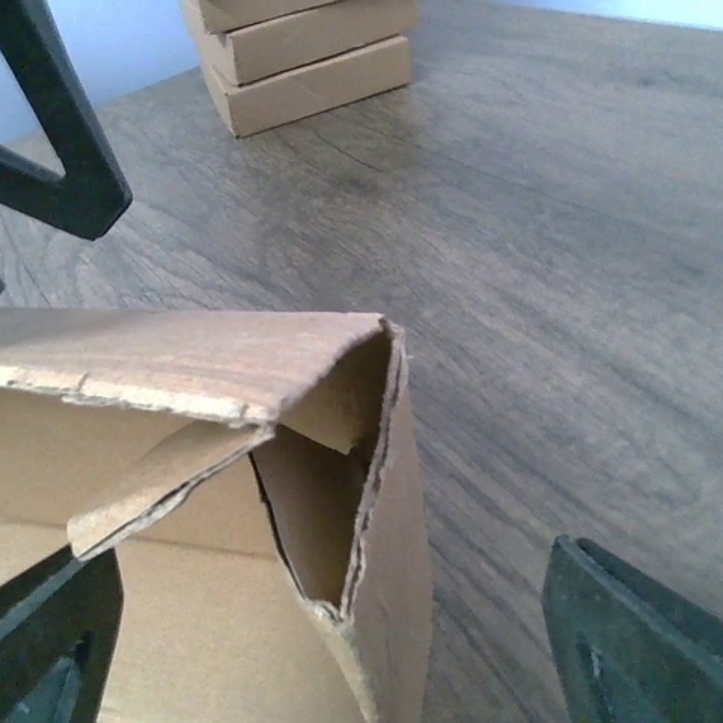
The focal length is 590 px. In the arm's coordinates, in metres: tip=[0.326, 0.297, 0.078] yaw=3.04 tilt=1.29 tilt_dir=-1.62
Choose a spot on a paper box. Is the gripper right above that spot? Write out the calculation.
Paper box: at (297, 94)
Going straight down, the gripper lands at: (332, 573)
Error right in the image ≈ -0.032 m
Error up in the image ≈ 0.377 m
Image right, in the arm's axes = (cos(yaw), sin(yaw)) = (cos(3.04), sin(3.04)) = (-0.995, 0.101)
Image up, in the arm's axes = (-sin(yaw), cos(yaw)) = (-0.101, -0.995)
Move = error right · image right + error up · image up = -0.032 · (-0.995, 0.101) + 0.377 · (-0.101, -0.995) = (-0.006, -0.378) m
Goal = tip + move = (0.326, 0.297) + (-0.006, -0.378) = (0.320, -0.081) m
Distance to move = √((-0.006)² + (-0.378)²) = 0.378 m
Lined up (within 0.02 m)? 0.378 ≥ 0.02, so no
